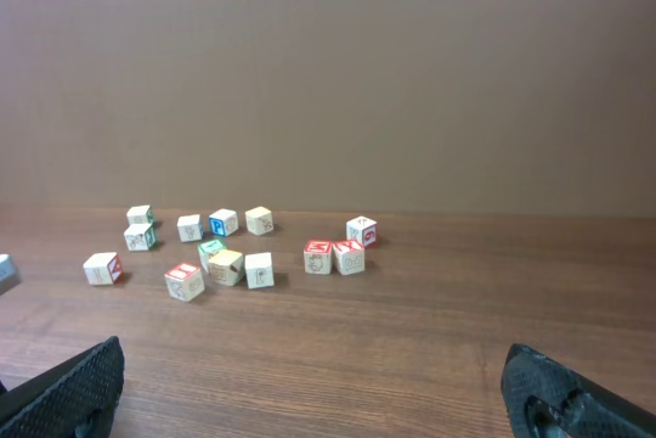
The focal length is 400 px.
1. Gripper needs to go left or right to reach the red-faced cube at column 184, row 275?
Left.
2. What is the depth gap between the gripper fingertips and the red-faced cube at column 184, row 275, along the approach direction only?
Around 301 millimetres.
